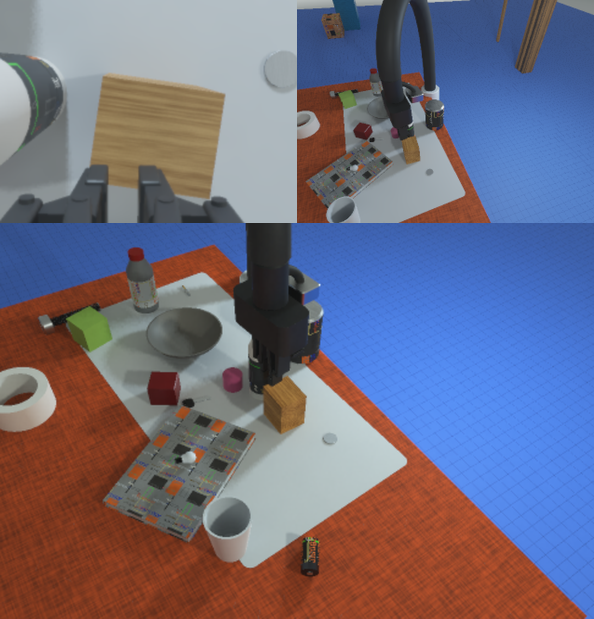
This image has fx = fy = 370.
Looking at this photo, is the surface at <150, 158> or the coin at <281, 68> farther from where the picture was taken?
The coin at <281, 68> is further away.
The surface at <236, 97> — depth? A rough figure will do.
Somewhere near 25 cm.
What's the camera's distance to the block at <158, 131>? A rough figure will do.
17 cm or so.
